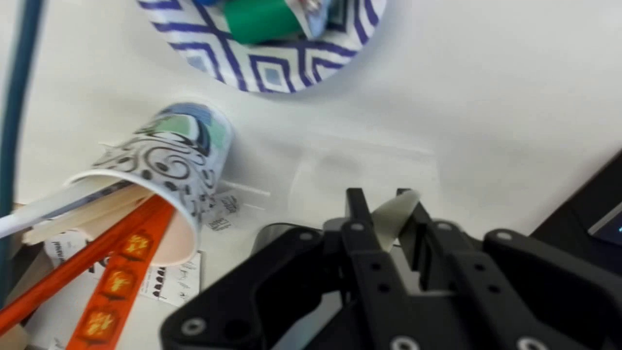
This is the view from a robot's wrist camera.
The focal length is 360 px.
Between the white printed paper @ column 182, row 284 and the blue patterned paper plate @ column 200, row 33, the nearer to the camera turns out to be the blue patterned paper plate.
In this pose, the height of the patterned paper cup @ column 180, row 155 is 108 mm.
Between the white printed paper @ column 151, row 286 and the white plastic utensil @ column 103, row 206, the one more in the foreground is the white plastic utensil.
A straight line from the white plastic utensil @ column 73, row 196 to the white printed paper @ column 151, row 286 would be 320 mm long.
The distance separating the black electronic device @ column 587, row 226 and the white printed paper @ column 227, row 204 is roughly 318 mm.
